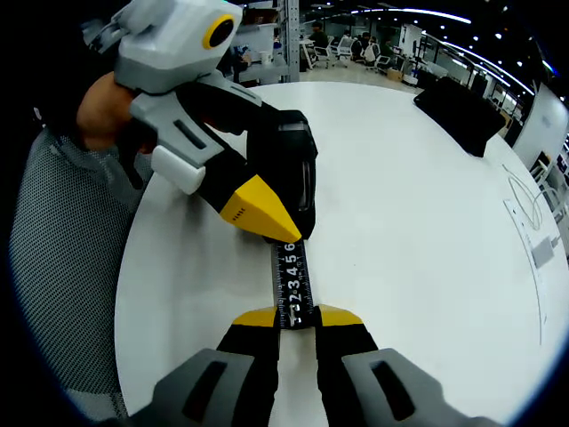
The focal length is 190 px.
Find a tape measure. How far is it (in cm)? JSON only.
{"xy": [293, 294], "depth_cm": 11.8}
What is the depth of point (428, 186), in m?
0.19
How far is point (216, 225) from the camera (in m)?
0.17
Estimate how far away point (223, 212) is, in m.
0.10
